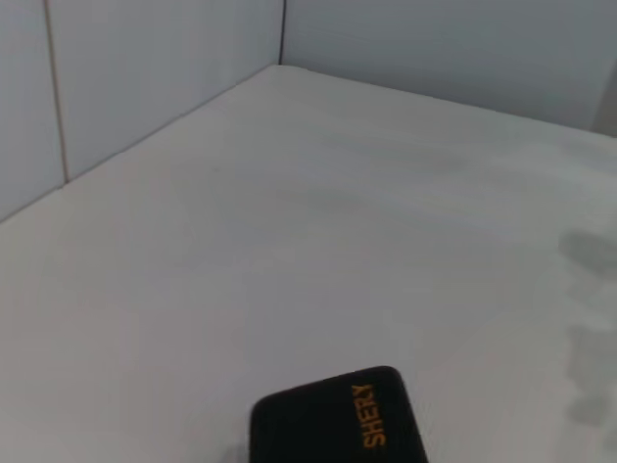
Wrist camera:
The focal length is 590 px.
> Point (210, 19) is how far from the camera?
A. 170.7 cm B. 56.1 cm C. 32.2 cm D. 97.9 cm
B.
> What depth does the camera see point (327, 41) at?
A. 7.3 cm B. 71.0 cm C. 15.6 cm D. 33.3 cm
B.
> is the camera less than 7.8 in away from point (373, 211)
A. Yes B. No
B.
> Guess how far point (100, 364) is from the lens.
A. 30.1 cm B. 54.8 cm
A.
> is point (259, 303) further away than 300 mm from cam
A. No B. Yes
B.
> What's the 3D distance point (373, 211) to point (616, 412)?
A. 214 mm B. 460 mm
A.
